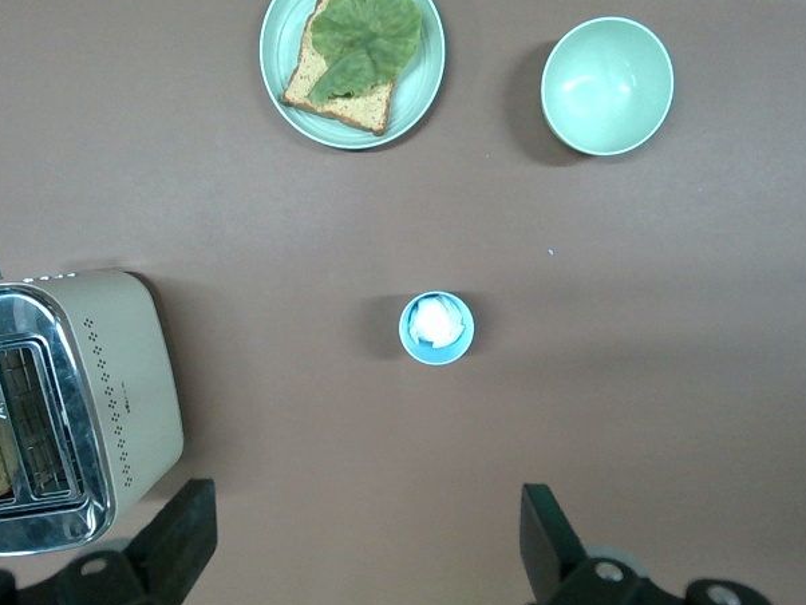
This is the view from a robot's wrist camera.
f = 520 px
[request] What forward distance along the approach axis separates the fingertips from the paler grey-blue cup near [437, 328], in centimetres? Number only.
[reply] 44.1
[request] From the wrist camera, does the paler grey-blue cup near [437, 328] show up left or right of the gripper?
[reply] right
[request] wrist view, how much up or down to line the jaws with the paler grey-blue cup near [437, 328], in centimetres?
[reply] up by 1.0
